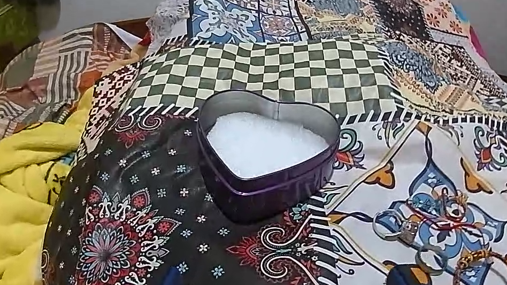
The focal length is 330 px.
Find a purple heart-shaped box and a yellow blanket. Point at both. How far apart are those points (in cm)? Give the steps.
Purple heart-shaped box: at (251, 200), depth ≈ 18.6 cm
Yellow blanket: at (1, 209), depth ≈ 23.6 cm
Difference in the image plane ≈ 26.2 cm
Depth difference = 23.6 − 18.6 = 5.0 cm
Distance = √(difference in the image plane² + depth difference²) = √(26.2² + 5.0²) = 26.7 cm
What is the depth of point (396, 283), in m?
0.100
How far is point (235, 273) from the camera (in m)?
0.168
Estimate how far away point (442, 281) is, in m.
0.177
